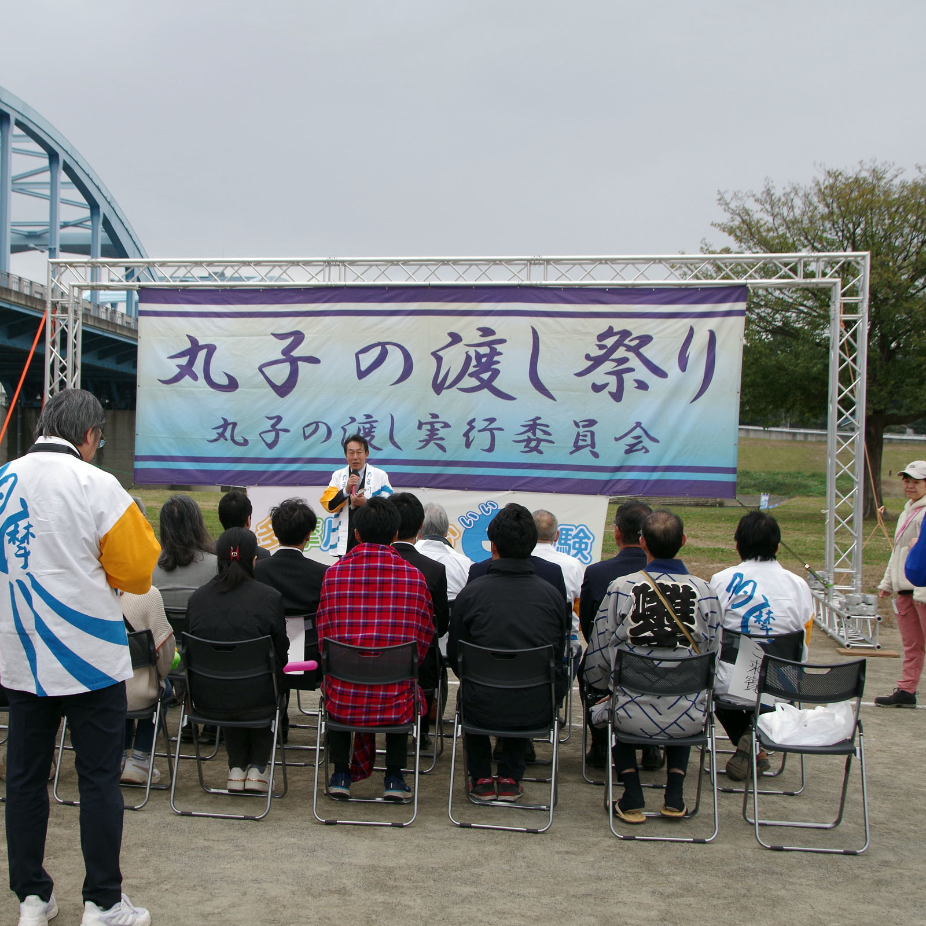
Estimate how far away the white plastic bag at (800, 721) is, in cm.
360.7
